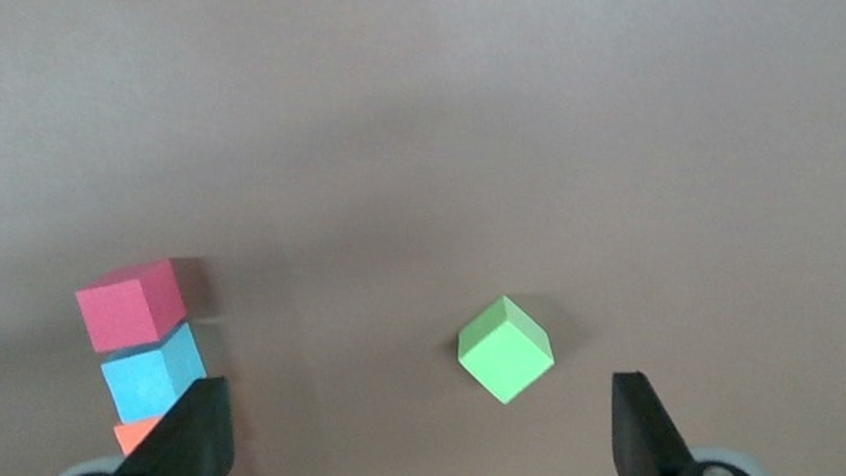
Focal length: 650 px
How should I move, left or right, to get my gripper in line with the green cube at (505, 353)?

right

